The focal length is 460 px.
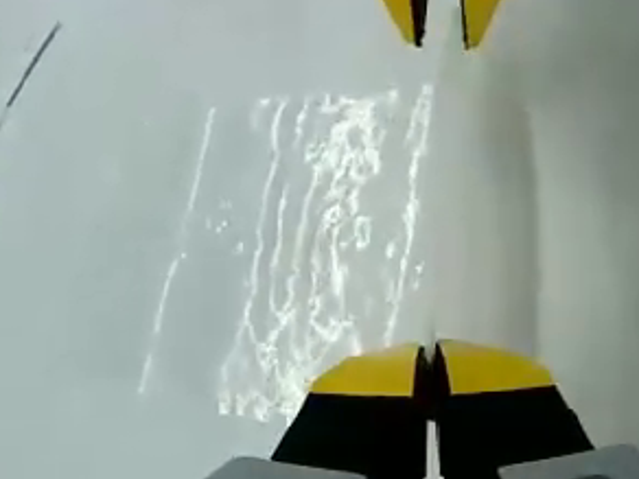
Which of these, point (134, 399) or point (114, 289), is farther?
point (114, 289)

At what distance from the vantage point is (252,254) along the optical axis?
225mm

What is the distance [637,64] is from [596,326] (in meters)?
0.14

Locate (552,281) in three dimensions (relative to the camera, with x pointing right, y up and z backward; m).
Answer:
(0.092, -0.020, -0.170)

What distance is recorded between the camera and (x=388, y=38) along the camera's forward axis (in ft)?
0.83

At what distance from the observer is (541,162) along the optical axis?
0.19m

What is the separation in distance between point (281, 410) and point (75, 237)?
0.587ft

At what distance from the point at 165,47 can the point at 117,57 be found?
5.7 centimetres

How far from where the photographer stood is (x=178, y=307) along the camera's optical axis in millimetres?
229

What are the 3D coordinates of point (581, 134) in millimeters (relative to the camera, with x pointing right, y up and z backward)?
(121, 46, -188)

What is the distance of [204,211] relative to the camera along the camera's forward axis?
9.70 inches

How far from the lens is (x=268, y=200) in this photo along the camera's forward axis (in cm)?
23.5

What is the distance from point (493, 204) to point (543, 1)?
14.1 cm

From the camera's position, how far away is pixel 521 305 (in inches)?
6.77

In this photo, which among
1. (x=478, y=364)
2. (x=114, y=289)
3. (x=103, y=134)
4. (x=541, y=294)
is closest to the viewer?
(x=478, y=364)

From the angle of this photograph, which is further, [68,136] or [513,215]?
[68,136]

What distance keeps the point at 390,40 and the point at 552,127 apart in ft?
0.36

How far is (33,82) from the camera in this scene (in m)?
0.40

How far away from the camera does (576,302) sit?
0.16 m

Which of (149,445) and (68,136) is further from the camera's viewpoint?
(68,136)

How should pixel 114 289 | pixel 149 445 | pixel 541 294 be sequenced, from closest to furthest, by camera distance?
pixel 541 294
pixel 149 445
pixel 114 289

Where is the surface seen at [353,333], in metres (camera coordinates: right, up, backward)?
(0.013, -0.040, -0.193)

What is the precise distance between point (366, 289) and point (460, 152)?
78 millimetres
